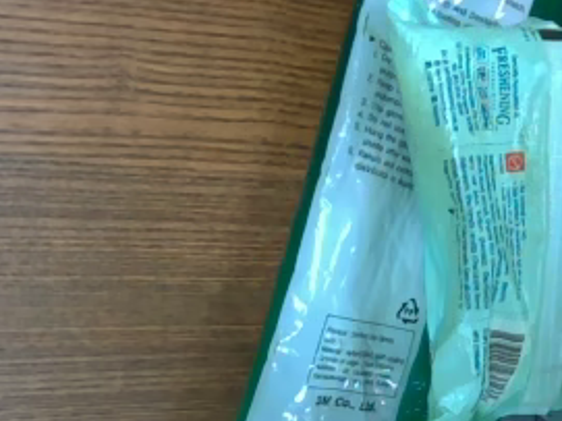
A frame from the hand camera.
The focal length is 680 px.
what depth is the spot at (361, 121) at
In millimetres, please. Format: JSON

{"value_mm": 194}

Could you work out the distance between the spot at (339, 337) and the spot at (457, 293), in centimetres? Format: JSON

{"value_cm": 4.0}

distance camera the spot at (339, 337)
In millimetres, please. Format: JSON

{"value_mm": 196}

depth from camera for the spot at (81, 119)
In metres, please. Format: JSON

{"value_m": 0.201}

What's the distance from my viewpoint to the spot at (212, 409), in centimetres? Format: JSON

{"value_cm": 21.0}

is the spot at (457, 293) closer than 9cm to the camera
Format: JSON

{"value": false}

